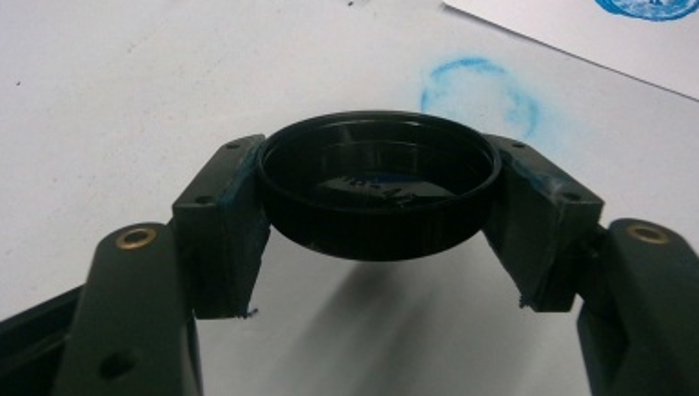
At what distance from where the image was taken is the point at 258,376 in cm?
12.3

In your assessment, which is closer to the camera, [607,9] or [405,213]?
[405,213]

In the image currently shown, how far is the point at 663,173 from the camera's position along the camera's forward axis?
138 millimetres

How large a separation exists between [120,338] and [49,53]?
217 millimetres

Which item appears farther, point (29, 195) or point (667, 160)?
point (29, 195)

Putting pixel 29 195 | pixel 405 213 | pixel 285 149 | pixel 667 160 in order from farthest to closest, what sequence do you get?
pixel 29 195 > pixel 667 160 > pixel 285 149 > pixel 405 213

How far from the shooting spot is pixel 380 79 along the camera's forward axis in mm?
170

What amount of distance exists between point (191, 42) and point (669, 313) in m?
0.207

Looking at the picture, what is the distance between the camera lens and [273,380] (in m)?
0.122

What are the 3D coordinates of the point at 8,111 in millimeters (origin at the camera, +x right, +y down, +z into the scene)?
(-161, -41, 185)

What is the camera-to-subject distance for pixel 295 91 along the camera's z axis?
6.74 inches

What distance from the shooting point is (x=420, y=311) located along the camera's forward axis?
0.127 metres

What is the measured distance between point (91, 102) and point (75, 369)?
0.176 m

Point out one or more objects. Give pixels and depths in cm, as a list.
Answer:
- black round cap (380,180): 9.8 cm

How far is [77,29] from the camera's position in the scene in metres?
0.205

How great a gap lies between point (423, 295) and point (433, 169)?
0.051 m

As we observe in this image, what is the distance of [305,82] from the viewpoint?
0.173 metres

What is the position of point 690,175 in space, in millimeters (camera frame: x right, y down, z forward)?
(120, -8, 136)
